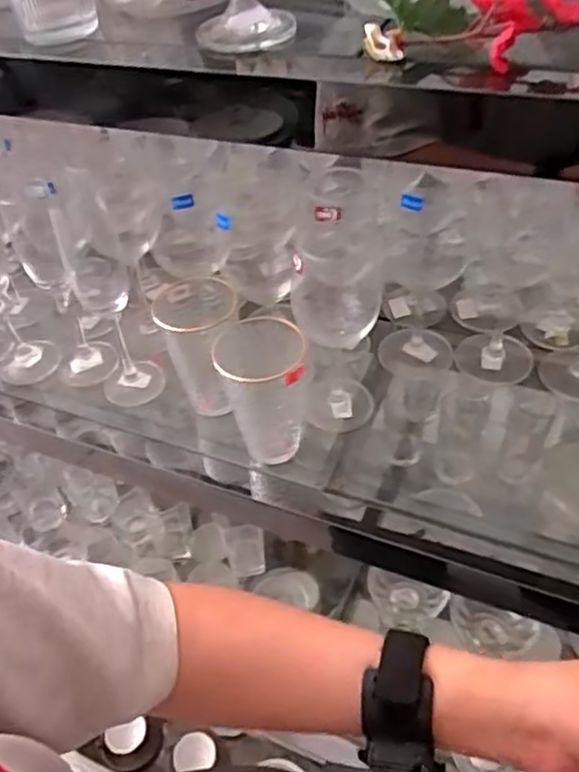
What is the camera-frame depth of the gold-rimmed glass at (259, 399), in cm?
62.4
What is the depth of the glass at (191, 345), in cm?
67.9
